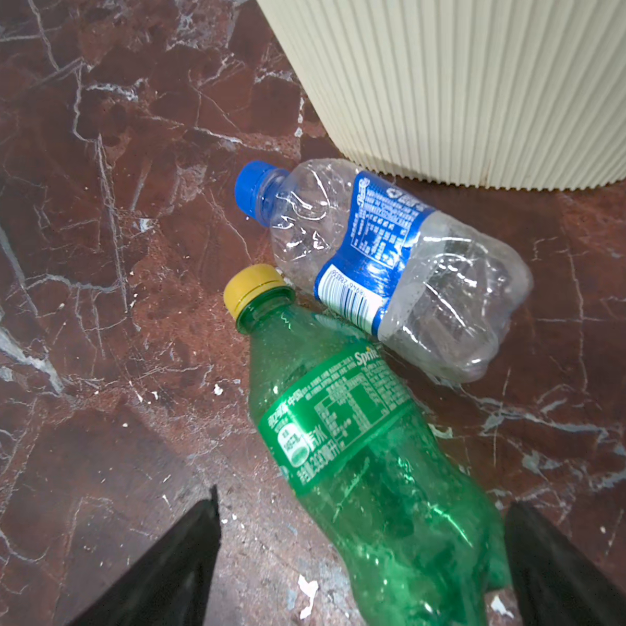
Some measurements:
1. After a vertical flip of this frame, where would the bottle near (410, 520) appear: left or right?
Right.
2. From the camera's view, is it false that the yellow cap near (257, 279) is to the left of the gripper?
No.
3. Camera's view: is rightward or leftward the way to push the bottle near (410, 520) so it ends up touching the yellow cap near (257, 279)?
Leftward.
